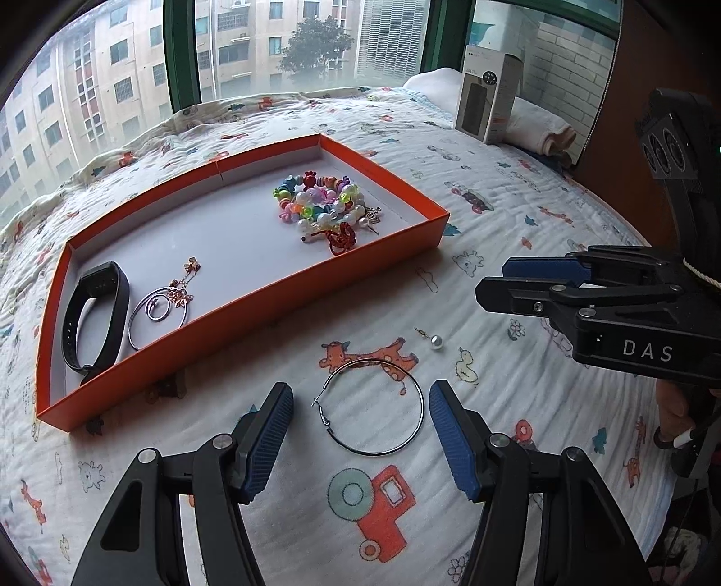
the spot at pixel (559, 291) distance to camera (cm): 10
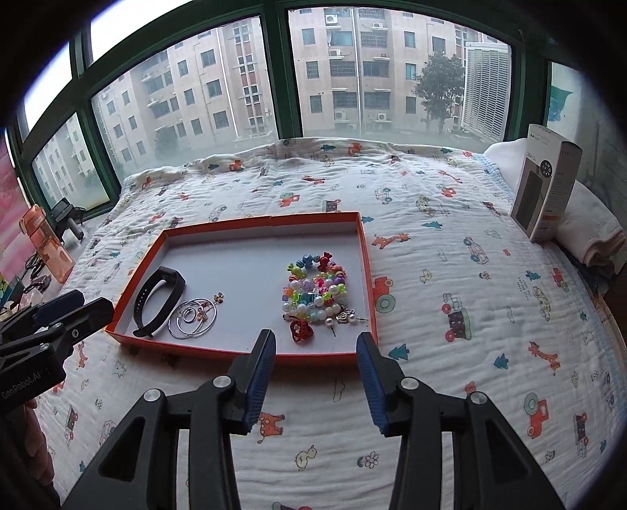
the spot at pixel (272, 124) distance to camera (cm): 48
